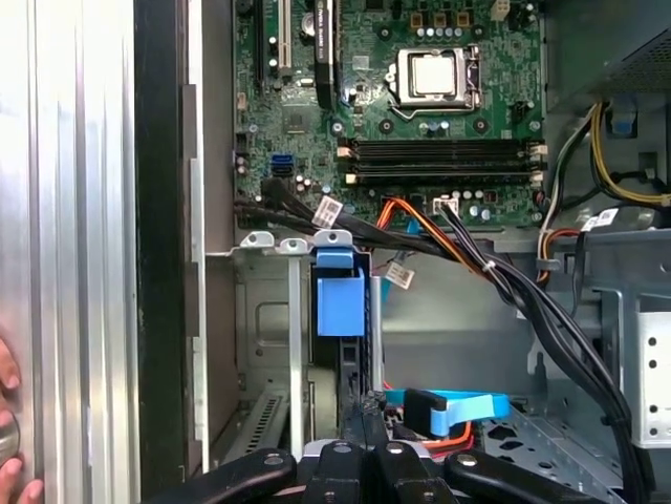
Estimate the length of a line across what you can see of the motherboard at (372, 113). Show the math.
True size ≈ 24.3 cm
Edge pixels: (236, 113), (542, 113)
Size in the image = 542 - 236 = 306 px
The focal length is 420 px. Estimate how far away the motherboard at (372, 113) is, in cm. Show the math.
Distance from the camera = focal length * true size / size in the image = 420 * 24.3 / 306 = 33.4 cm
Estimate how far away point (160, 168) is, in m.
0.170
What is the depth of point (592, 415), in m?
0.278
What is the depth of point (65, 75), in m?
0.345
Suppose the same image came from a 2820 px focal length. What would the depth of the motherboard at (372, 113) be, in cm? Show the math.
Distance from the camera = focal length * true size / size in the image = 2820 * 24.3 / 306 = 223.9 cm
